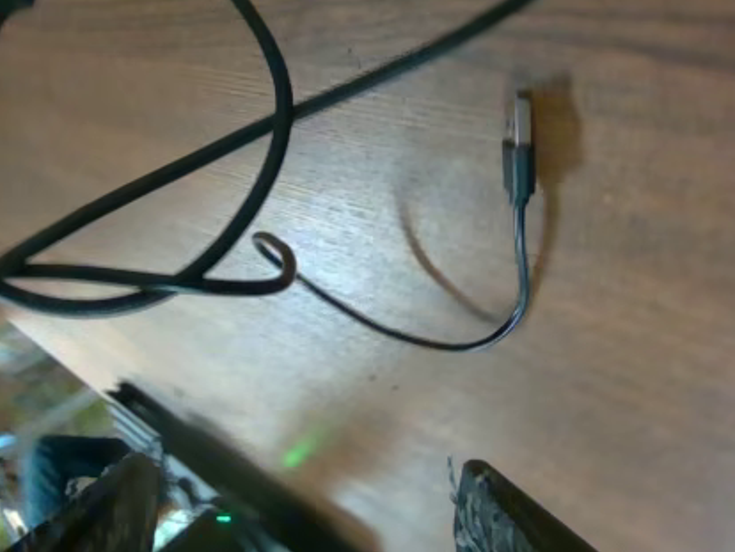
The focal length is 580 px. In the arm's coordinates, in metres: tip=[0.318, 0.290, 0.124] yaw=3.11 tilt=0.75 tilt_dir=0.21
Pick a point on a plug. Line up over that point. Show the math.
Plug: at (2, 0)
Going straight down, the gripper lands at: (602, 207)
Gap right in the image ≈ -0.409 m
Gap up in the image ≈ 0.018 m
Image right, in the arm's axes = (cos(yaw), sin(yaw)) = (cos(3.11), sin(3.11)) = (-1.000, 0.032)
Image up, in the arm's axes = (-sin(yaw), cos(yaw)) = (-0.032, -1.000)
Move = gap right · image right + gap up · image up = -0.409 · (-1.000, 0.032) + 0.018 · (-0.032, -1.000) = (0.408, -0.031) m
Goal = tip + move = (0.318, 0.290) + (0.408, -0.031) = (0.726, 0.259) m
Distance to move = √(0.408² + (-0.031)²) = 0.409 m
Already lined up (within 0.02 m)? 0.409 ≥ 0.02, so no
